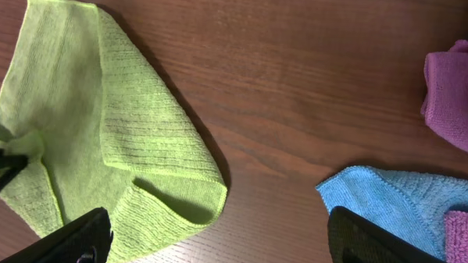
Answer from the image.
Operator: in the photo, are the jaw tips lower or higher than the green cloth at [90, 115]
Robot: lower
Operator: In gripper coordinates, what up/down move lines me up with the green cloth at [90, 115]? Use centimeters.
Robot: 2.9 down
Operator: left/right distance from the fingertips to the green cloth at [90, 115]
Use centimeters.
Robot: 14.4 left
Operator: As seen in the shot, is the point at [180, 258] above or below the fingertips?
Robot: below
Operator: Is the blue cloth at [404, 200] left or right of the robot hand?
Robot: right
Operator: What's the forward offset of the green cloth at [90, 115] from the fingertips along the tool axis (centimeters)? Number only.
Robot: 19.7
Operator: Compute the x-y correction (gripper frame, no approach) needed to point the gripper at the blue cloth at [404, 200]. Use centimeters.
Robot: 16.4 right, 7.2 down
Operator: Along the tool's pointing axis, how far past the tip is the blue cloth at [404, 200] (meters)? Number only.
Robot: 0.105
